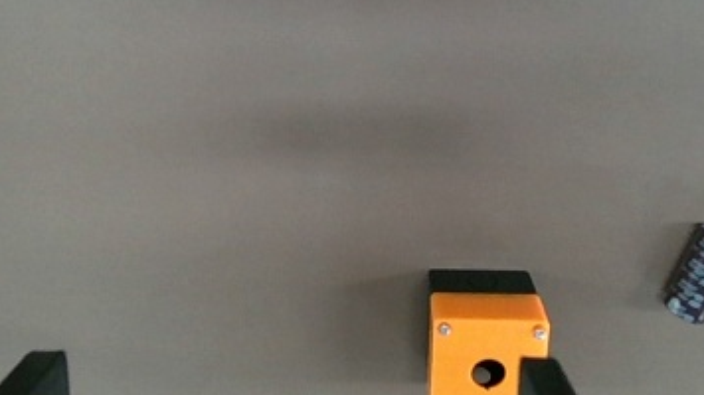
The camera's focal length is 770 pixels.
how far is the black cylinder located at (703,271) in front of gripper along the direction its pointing 0.325 meters
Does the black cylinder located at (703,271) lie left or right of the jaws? right
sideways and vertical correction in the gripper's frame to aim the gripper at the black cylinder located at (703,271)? right by 0.245 meters, then down by 0.093 meters
